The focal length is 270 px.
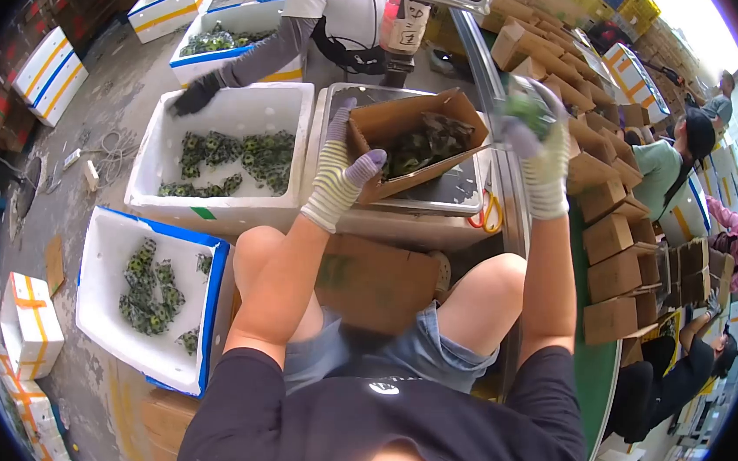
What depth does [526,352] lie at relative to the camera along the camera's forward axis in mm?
296

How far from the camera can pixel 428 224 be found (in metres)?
0.62

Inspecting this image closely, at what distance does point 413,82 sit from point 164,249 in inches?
49.58

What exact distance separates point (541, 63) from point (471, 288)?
0.62 m

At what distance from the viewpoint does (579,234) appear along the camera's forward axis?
0.61 meters

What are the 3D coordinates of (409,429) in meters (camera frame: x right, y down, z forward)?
(0.038, 0.187, 0.199)

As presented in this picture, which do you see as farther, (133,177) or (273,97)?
(273,97)

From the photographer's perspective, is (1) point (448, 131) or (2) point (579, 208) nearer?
(1) point (448, 131)

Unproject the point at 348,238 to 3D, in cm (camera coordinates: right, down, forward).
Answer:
(-5.5, 2.1, 70.3)

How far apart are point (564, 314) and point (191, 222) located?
828mm

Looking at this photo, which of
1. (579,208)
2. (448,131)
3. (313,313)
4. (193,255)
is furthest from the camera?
(193,255)

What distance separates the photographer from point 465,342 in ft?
1.37

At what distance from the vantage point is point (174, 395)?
425 millimetres

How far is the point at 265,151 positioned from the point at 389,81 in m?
0.47

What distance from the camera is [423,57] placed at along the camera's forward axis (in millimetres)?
1120

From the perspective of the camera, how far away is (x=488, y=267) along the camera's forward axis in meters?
0.45

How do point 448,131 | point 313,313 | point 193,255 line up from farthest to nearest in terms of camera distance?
point 193,255 > point 313,313 > point 448,131

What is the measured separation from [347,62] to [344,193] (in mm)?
688

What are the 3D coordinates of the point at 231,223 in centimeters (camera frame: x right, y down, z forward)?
(-35.3, -1.6, 62.8)

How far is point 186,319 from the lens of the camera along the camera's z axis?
2.237ft

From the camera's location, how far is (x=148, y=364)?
0.42 meters

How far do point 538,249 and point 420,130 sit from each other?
27.7 cm
